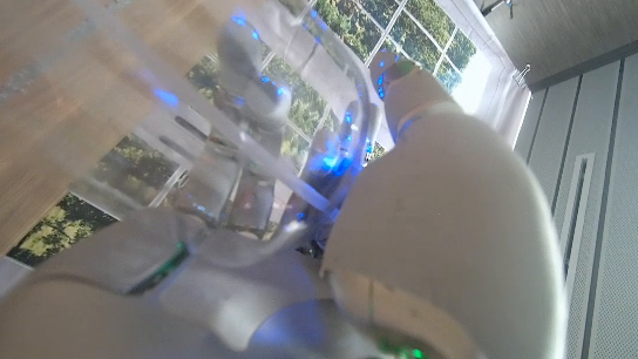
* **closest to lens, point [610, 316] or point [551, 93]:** point [610, 316]
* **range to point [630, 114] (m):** 1.39
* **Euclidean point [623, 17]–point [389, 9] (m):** 1.91
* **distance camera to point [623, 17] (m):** 1.55
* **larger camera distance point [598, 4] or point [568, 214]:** point [598, 4]
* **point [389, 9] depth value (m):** 0.78
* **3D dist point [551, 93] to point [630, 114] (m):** 0.63
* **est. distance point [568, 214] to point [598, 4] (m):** 1.30
